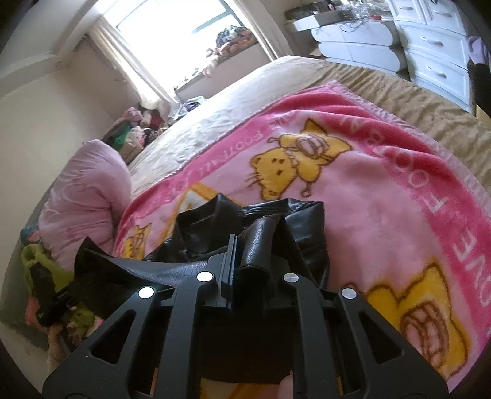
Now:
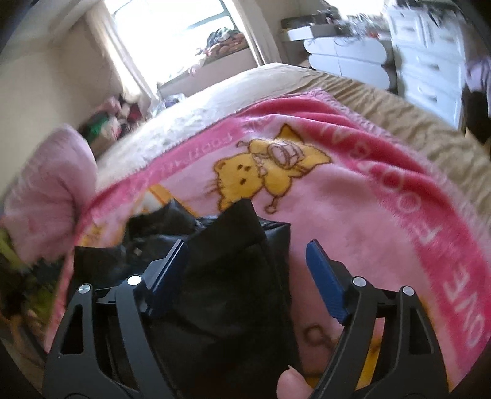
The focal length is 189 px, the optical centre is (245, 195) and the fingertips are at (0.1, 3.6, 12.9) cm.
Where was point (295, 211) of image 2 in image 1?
[326, 193]
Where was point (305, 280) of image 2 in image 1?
[339, 246]
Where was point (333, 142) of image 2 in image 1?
[352, 132]
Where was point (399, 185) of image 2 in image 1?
[409, 164]
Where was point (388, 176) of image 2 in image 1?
[400, 157]
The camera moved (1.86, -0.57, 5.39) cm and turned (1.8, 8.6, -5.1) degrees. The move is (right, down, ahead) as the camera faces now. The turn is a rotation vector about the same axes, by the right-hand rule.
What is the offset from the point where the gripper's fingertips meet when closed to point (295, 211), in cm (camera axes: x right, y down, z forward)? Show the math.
Same point in image 1: (326, 193)
Lens distortion: small
With the camera's turn undone = (326, 193) rotated by (-1.8, -8.6, 5.1) degrees = (294, 205)
Parallax in y = 205 - 211 = -6 px, too small to triangulate
Estimated depth ~ 24.3 cm
Right of the camera ~ 6.7 cm
Down from the camera ~ 2.0 cm
Offset = (right, down, depth) - fingertips = (6.7, 2.0, 24.3) - (0.1, 3.6, 12.9) = (6.6, -1.6, 11.4) cm
Between the fingers? no
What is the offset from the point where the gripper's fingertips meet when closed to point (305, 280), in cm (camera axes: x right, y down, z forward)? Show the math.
Same point in image 1: (339, 246)
Lens distortion: too large to triangulate
Estimated depth ~ 17.8 cm
Right of the camera ~ 6.3 cm
Down from the camera ~ 8.9 cm
Offset = (right, down, depth) - fingertips = (6.3, 8.9, 17.8) - (0.1, 3.6, 12.9) = (6.2, 5.3, 4.9) cm
Between the fingers? no
